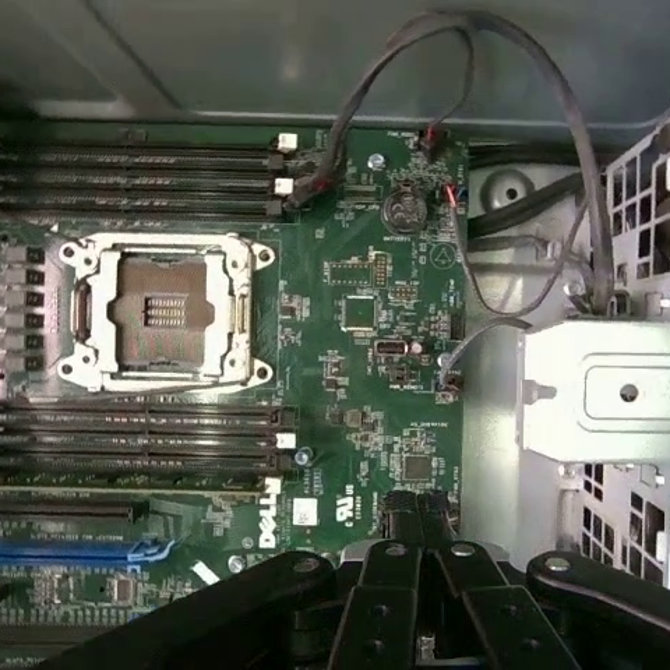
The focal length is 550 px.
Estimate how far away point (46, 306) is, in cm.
26.2
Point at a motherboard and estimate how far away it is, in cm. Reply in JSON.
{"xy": [196, 390], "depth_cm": 26.3}
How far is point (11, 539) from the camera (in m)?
0.263
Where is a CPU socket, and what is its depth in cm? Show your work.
Location: (159, 300)
Endpoints: (72, 311), (251, 314)
Size in the image = sqrt((251 - 72)^2 + (314 - 311)^2) = 179 px
Real size: about 8.4 cm
Distance = focal length * real size / size in the image = 550 * 8.4 / 179 = 25.8 cm
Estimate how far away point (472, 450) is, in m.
0.272
